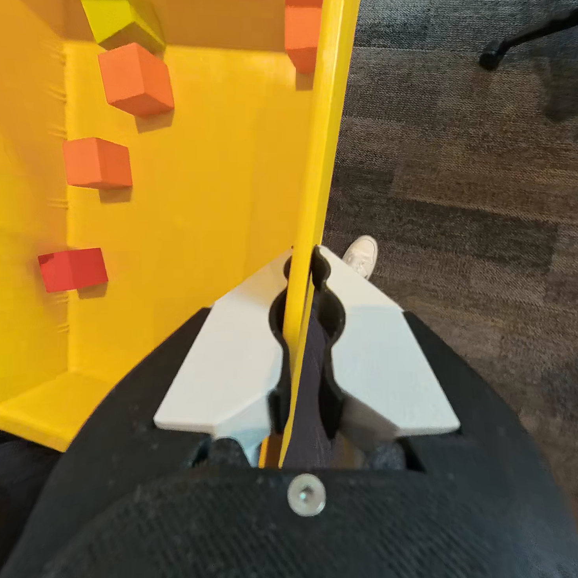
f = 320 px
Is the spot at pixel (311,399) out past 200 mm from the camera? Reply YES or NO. YES
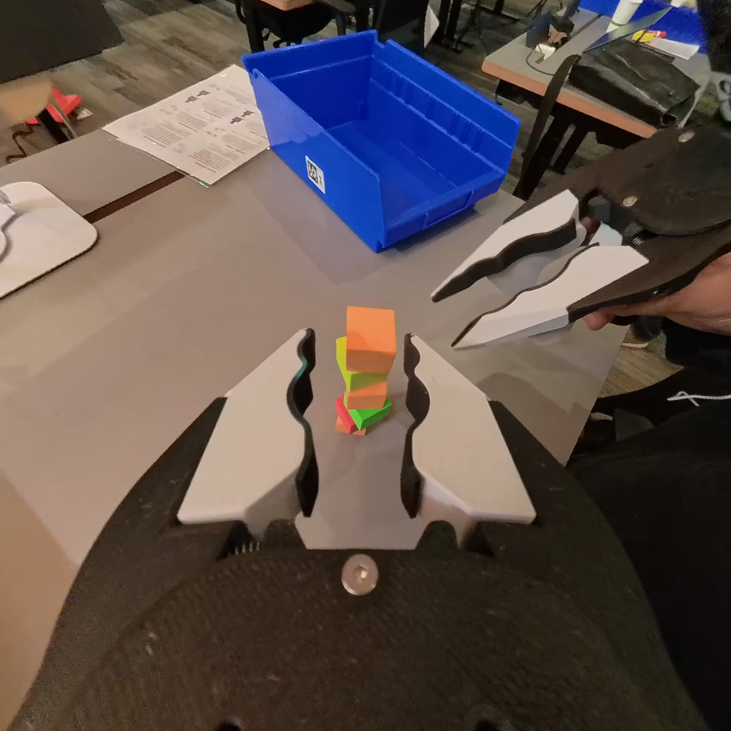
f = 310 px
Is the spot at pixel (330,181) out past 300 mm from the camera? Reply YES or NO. YES
